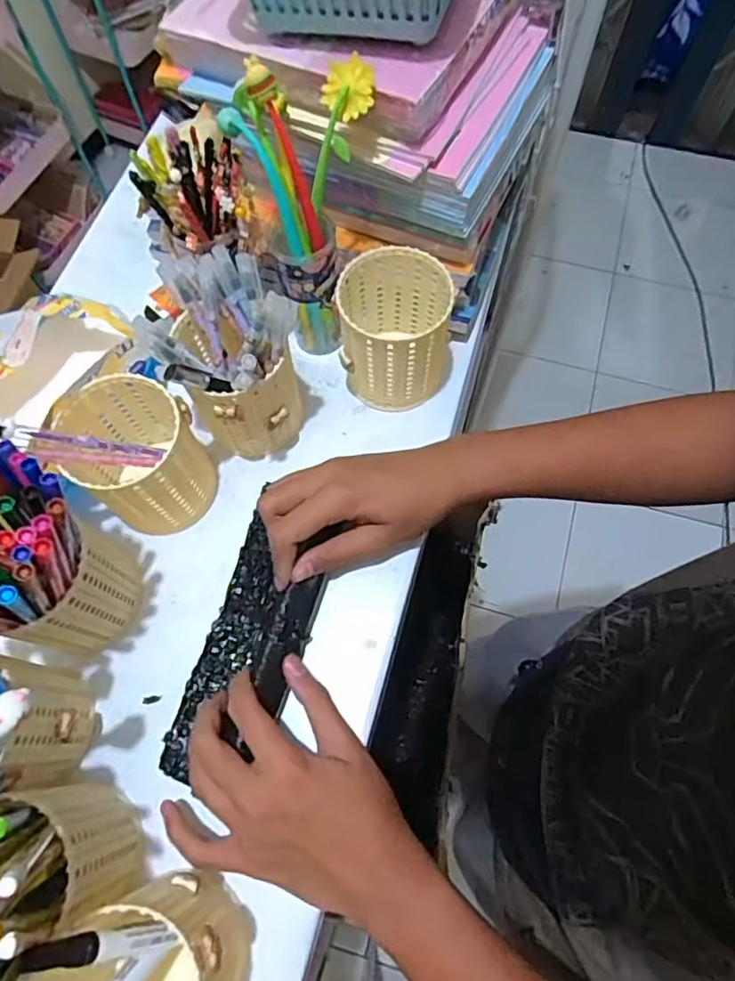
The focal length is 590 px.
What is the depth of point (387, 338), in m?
0.428
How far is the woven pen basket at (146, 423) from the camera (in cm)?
43.5
